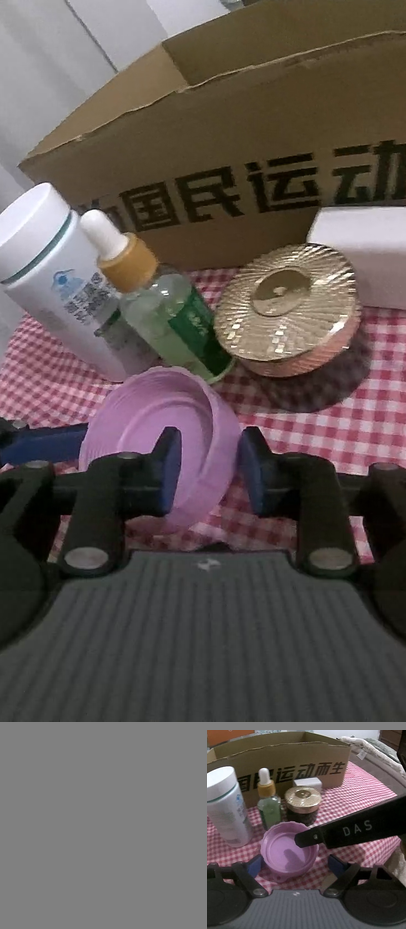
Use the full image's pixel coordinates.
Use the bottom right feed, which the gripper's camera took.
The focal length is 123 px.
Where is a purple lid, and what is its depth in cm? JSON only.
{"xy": [289, 850], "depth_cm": 14.6}
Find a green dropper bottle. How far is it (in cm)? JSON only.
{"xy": [269, 802], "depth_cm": 14.7}
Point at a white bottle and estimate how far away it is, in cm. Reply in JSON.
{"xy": [223, 807], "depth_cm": 11.4}
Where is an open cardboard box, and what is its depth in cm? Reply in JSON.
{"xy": [278, 759], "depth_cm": 17.4}
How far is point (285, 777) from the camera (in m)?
0.206
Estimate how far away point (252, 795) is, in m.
0.205
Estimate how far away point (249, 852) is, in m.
0.164
